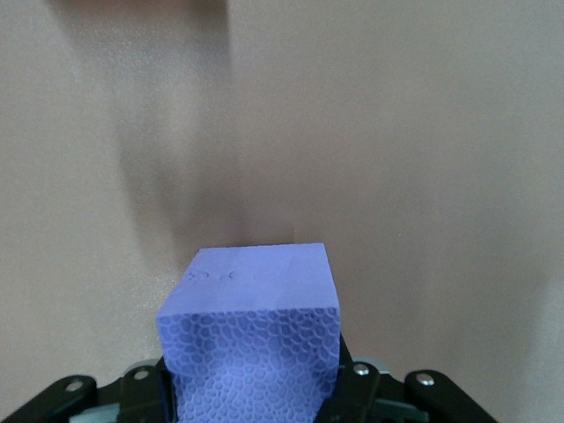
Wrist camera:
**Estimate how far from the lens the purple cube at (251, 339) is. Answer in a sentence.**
Its depth is about 11.3 centimetres.

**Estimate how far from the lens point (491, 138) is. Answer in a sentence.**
Its depth is about 16.9 centimetres.

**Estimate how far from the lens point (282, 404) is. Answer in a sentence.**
Its depth is about 11.8 centimetres.

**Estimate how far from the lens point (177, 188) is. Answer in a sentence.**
Its depth is about 15.6 centimetres.

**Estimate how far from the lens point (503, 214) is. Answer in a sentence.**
Its depth is about 18.2 centimetres.

